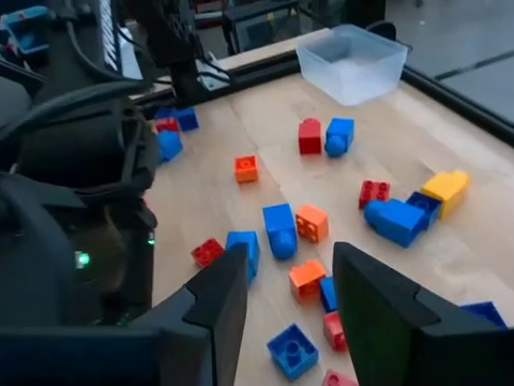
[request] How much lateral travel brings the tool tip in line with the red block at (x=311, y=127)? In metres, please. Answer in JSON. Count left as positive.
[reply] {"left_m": -0.07}
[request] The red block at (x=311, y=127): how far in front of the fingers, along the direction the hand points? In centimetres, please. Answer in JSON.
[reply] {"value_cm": 42}
